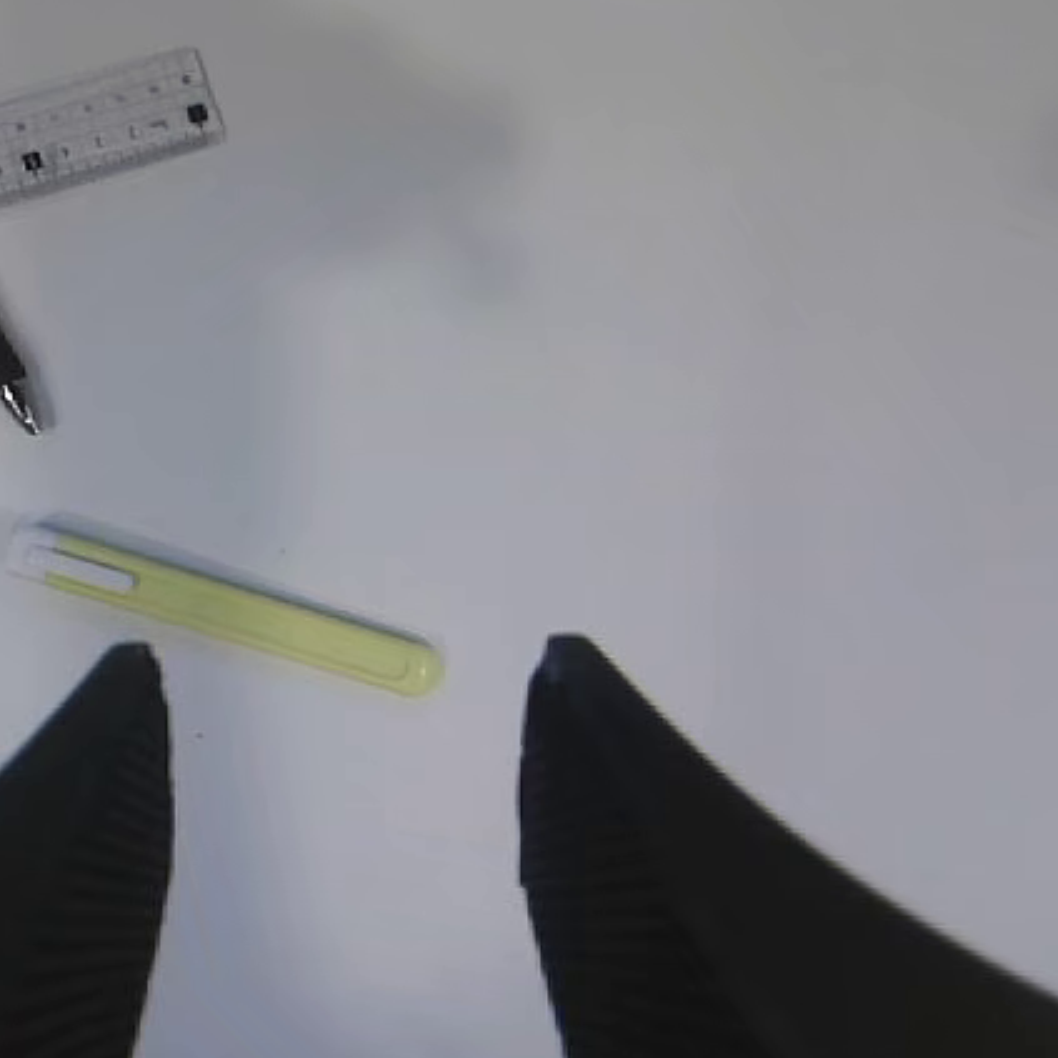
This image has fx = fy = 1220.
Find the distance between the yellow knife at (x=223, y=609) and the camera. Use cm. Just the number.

35.2

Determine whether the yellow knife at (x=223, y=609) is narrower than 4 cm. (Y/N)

Y.

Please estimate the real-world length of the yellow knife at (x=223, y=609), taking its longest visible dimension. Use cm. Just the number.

12.9

